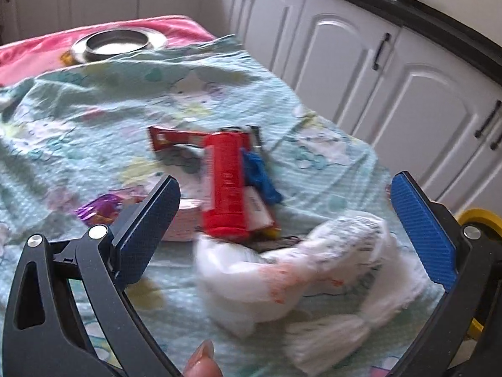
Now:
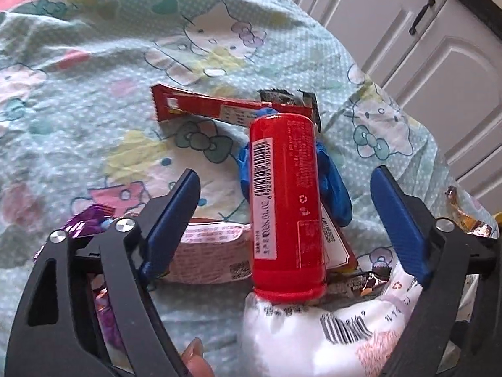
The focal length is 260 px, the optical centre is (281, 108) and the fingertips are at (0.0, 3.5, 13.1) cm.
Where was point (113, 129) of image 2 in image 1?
[124, 156]
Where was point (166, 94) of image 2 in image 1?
[157, 132]
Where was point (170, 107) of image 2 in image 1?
[160, 140]
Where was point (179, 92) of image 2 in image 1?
[165, 130]
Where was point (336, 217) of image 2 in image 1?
[265, 199]
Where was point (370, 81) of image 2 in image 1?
[314, 114]
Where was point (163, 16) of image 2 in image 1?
[153, 83]
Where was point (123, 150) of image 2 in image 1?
[131, 168]
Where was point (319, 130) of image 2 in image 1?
[262, 150]
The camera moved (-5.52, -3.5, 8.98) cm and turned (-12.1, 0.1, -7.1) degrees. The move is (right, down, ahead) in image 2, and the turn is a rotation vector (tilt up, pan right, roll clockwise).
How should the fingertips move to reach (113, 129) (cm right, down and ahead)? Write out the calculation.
Same point in image 1: (124, 156)
Lens distortion: too large to triangulate
Estimated depth ≈ 15.3 cm
Right of the camera ≈ -11.8 cm
Down from the camera ≈ 1.5 cm
From the fingertips = (right, down, depth) - fingertips = (-11.8, 1.5, 15.3) - (0.0, 3.5, 13.1) = (-11.8, -2.0, 2.2) cm
Would the fingertips close on that exact spot? no
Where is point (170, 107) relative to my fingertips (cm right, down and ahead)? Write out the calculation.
Same point in image 1: (160, 140)
Lens distortion: too large to triangulate
Estimated depth ≈ 16.2 cm
Right of the camera ≈ -7.4 cm
Down from the camera ≈ -0.1 cm
From the fingertips = (right, down, depth) - fingertips = (-7.4, -0.1, 16.2) - (0.0, 3.5, 13.1) = (-7.4, -3.6, 3.1) cm
Would the fingertips close on that exact spot? no
